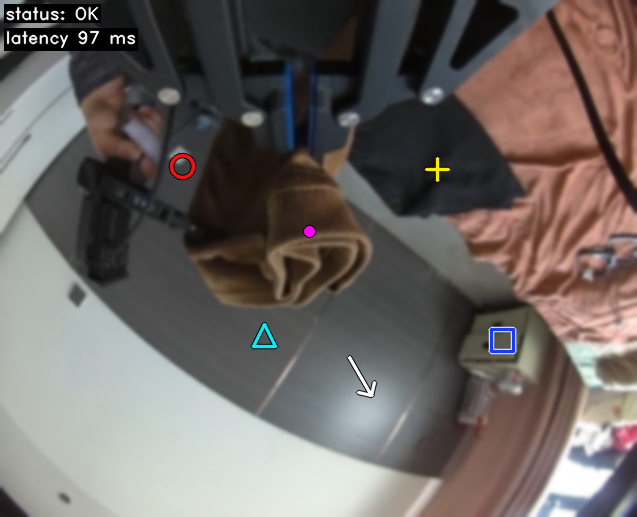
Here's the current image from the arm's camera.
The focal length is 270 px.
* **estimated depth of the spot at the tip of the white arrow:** 48 inches.
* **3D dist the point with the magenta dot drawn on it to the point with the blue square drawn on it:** 59 inches.
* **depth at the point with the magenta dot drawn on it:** 4 inches.
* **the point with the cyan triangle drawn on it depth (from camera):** 45 inches.
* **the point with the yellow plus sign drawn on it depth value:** 17 inches.
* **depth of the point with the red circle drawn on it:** 47 inches.
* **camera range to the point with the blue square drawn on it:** 44 inches.
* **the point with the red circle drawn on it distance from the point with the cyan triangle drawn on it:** 36 inches.
